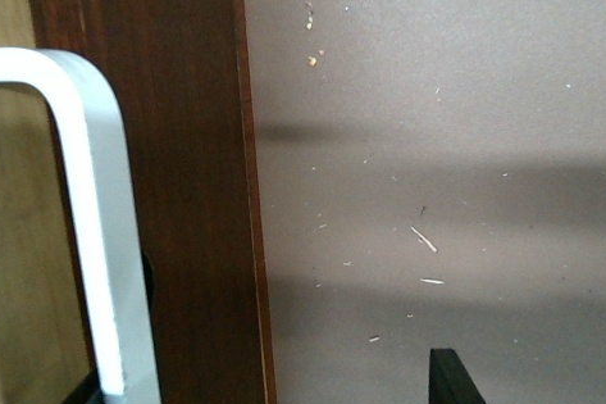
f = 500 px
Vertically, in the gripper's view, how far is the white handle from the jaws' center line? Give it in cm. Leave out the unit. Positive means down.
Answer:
-8.7
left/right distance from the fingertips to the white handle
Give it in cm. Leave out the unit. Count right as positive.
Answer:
-4.2
